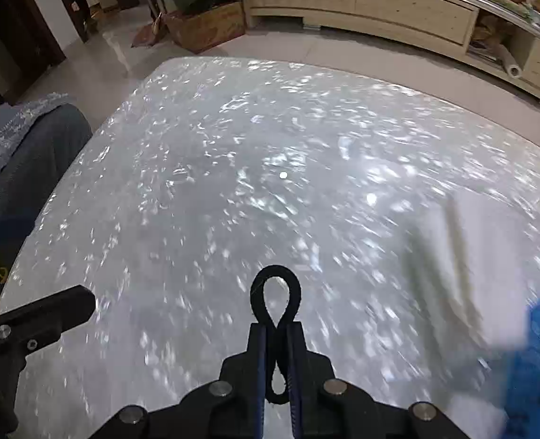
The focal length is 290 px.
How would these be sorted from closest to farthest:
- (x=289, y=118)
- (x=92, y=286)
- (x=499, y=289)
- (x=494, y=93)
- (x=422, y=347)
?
(x=499, y=289)
(x=422, y=347)
(x=92, y=286)
(x=289, y=118)
(x=494, y=93)

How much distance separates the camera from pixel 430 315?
0.175 metres

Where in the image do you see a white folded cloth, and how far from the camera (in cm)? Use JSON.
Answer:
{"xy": [481, 266], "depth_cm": 15.8}

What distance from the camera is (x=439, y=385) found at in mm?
157

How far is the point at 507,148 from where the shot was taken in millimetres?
259

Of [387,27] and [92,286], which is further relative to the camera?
[387,27]

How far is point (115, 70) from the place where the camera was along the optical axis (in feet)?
4.609

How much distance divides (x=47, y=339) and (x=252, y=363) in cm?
8.1

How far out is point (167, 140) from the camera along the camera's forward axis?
30.7 centimetres

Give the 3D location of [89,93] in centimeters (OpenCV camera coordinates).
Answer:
(-103.7, -76.7, 133.3)

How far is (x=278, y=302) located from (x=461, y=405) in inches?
6.52

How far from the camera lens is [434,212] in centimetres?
19.5

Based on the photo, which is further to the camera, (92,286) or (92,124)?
(92,124)

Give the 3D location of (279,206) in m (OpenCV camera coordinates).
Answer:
(0.008, -0.011, 0.245)

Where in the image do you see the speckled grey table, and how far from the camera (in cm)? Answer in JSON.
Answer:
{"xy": [226, 181], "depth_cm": 26.6}

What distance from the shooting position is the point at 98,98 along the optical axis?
1.269 meters

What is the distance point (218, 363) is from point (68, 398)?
157mm

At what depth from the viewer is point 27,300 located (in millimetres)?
229

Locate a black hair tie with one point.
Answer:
(275, 291)

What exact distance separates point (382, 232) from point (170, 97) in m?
0.312
